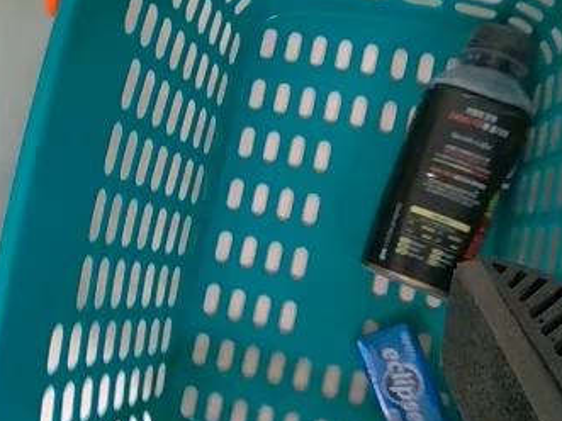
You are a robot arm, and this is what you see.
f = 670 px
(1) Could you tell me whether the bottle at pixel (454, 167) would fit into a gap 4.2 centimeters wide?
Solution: No.
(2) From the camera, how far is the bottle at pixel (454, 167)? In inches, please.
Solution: 15 inches.
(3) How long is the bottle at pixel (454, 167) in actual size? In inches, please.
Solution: 6 inches.
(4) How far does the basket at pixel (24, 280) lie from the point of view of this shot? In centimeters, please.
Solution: 28 centimeters.
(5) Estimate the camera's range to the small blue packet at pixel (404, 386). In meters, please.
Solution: 0.41 meters.
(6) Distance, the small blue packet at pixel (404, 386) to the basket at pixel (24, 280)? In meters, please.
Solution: 0.25 meters.
